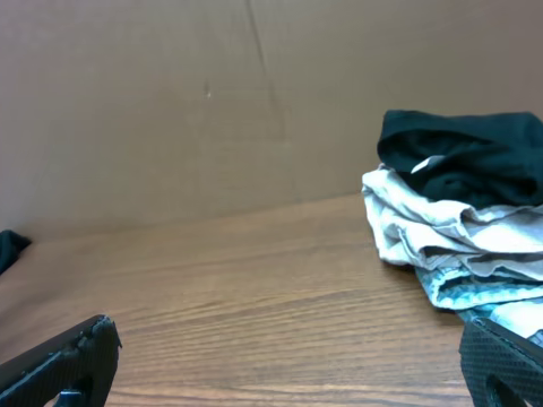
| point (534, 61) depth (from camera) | 0.486 meters |
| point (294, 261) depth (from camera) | 0.493 meters |
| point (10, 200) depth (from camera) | 0.787 meters |
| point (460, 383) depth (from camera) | 0.274 meters |
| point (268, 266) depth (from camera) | 0.502 meters |
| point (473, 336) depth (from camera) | 0.088 meters |
